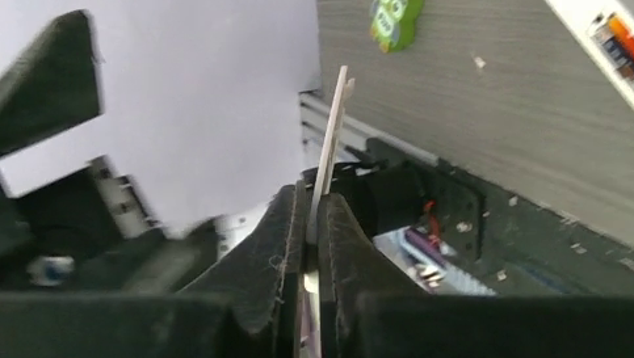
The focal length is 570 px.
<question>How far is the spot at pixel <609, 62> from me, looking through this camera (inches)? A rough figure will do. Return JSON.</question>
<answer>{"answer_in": 13}</answer>
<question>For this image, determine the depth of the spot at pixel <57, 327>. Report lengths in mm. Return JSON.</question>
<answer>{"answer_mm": 34}</answer>
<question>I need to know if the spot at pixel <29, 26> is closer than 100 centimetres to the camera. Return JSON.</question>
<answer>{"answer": true}</answer>
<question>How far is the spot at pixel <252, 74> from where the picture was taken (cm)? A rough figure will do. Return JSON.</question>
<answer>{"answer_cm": 78}</answer>
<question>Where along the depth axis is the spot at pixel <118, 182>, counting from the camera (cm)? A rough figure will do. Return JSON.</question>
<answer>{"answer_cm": 27}</answer>
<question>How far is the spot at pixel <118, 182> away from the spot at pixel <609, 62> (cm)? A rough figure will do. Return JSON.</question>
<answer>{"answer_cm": 28}</answer>
